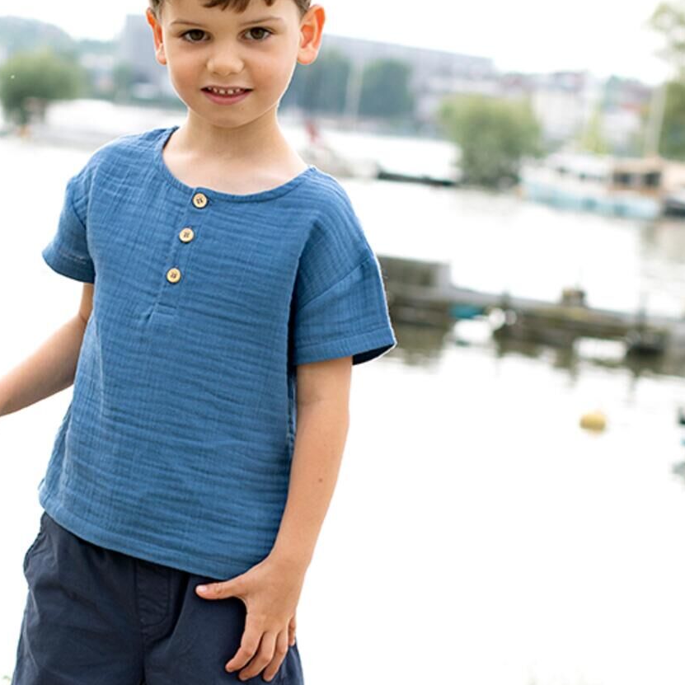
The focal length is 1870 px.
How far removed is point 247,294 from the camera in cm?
263

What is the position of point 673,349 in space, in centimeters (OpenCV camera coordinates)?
(632, 15, 3609)

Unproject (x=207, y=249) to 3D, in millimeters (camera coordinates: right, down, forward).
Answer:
(-191, -131, 2646)

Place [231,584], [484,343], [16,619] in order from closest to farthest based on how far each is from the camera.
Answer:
[231,584] → [16,619] → [484,343]

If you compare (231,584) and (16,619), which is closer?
(231,584)

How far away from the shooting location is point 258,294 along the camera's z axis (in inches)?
103

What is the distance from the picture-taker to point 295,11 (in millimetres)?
2627

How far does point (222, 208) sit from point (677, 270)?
205ft

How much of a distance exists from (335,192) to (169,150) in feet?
0.89

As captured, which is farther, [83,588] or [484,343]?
[484,343]

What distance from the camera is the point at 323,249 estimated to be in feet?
8.66

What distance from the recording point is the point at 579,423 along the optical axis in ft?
86.4

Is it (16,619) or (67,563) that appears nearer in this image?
(67,563)

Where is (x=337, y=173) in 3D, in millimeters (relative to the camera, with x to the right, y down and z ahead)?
(-185, -5975, 66698)

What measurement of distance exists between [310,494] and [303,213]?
0.40 meters

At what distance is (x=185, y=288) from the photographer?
265cm

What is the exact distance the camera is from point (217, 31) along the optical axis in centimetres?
257

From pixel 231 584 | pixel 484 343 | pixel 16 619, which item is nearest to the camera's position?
pixel 231 584

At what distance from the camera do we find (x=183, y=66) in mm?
2609

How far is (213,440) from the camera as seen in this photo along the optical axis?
8.68 ft

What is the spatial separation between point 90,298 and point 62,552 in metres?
0.47

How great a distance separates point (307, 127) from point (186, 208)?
64881 millimetres

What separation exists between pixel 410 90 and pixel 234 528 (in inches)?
3031
